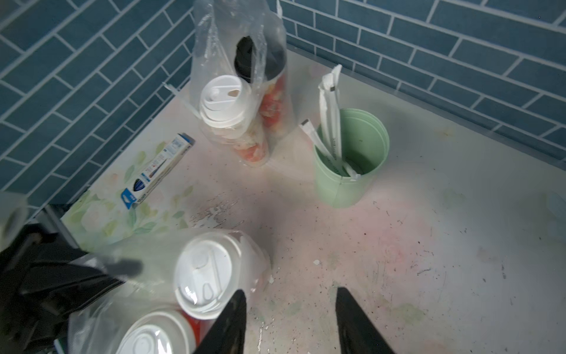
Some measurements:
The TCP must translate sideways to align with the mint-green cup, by 3.5 inches to the right.
